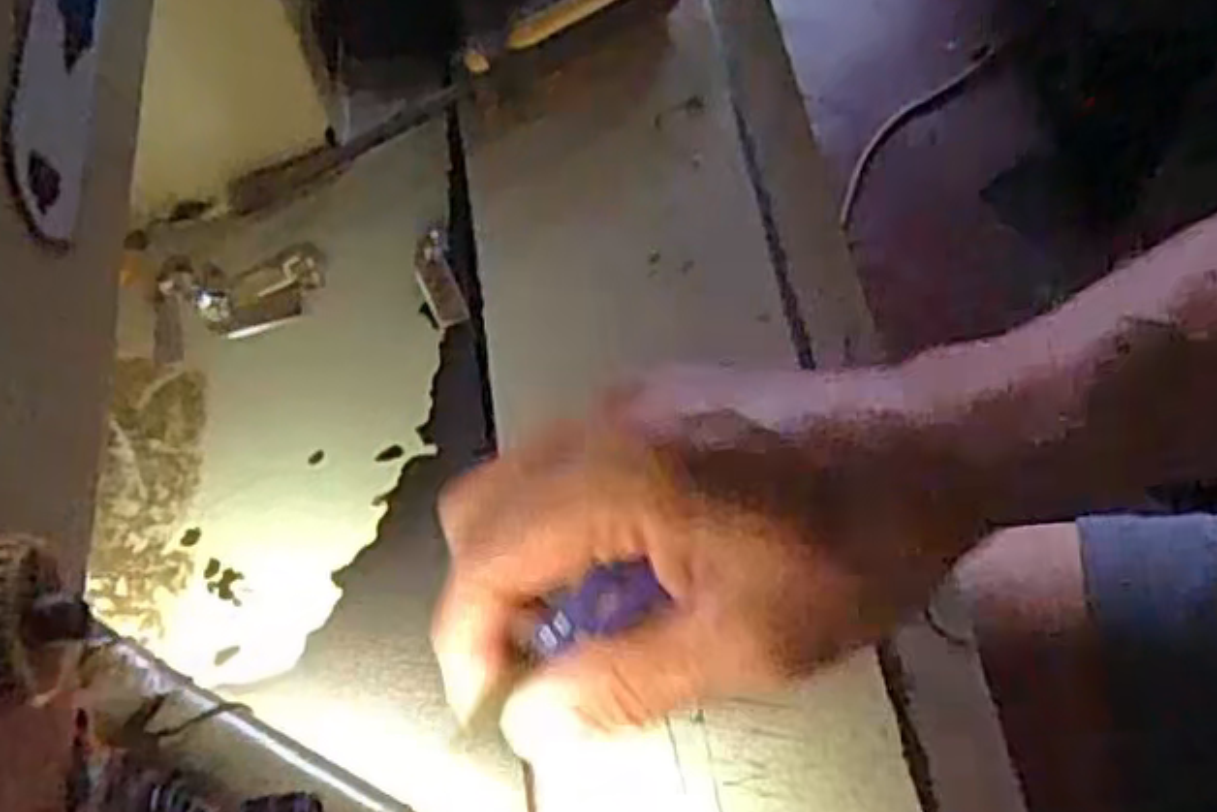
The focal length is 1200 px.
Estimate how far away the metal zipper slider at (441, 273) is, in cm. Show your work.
Opposite edges: (423, 233), (454, 327)
Physical span ≈ 3.1 cm
Span in pixels = √((454 - 423)² + (327 - 233)²) = 99 px
Distance = focal length × physical span / span in pixels = 1200 × 3.1 / 99 = 37.6 cm
